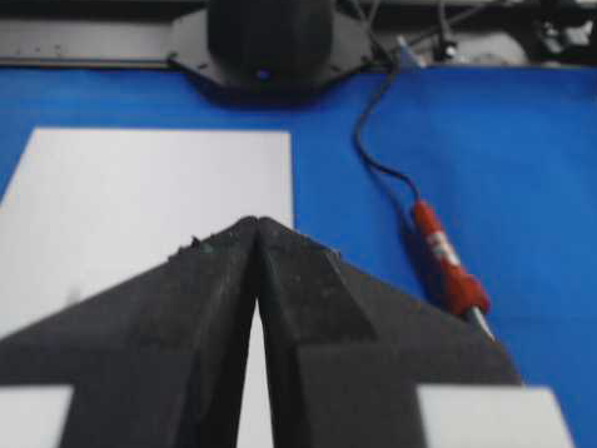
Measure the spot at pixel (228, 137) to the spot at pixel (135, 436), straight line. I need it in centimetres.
60 centimetres
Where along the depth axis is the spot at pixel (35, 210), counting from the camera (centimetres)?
56 centimetres
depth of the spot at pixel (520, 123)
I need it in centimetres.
71 centimetres
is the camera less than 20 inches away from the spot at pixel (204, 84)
No
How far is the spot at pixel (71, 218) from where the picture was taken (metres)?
0.56 metres
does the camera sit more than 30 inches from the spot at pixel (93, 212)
No
